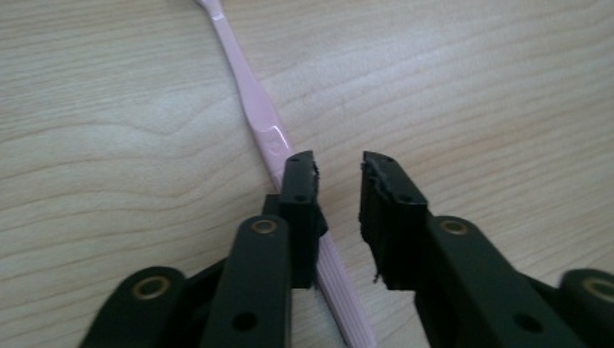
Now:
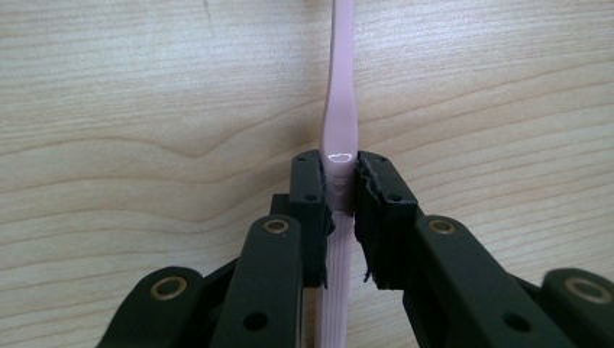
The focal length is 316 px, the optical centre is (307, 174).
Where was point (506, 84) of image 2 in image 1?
[447, 46]
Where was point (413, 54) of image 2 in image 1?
[358, 27]
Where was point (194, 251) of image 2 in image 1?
[172, 228]
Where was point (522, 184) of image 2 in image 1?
[483, 136]
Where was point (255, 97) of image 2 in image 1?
[219, 76]
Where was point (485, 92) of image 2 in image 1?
[430, 54]
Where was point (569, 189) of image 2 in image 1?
[530, 137]
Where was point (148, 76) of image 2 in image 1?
[120, 65]
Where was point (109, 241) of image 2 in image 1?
[87, 224]
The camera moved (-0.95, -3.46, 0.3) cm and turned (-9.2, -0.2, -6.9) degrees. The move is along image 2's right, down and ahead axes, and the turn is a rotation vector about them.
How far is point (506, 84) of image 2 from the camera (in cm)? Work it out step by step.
Same point in image 1: (447, 46)
Lens distortion: small
Without the rotation = (447, 46) rotated by (9.2, 0.2, 6.9) degrees = (478, 2)
Shift in y = 2 − 84 = -82 px
Pixels from centre = 2 − 174 = -172 px
Depth = (focal length × move down − pixels from centre × move ahead) ÷ shift = (316 × (-3.46) − (-172) × 0.3) ÷ (-82) = (-1093.36 − (-51.6)) ÷ (-82) = -1041.76 ÷ (-82) = 12.7 cm
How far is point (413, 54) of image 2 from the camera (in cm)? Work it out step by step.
Same point in image 1: (358, 27)
Lens distortion: small
Without the rotation = (358, 27) rotated by (9.2, 0.2, 6.9) degrees = (386, -32)
Shift in y = -32 − 54 = -86 px
Pixels from centre = -32 − 174 = -206 px
Depth = (focal length × move down − pixels from centre × move ahead) ÷ shift = (316 × (-3.46) − (-206) × 0.3) ÷ (-86) = (-1093.36 − (-61.8)) ÷ (-86) = -1031.56 ÷ (-86) = 12.0 cm
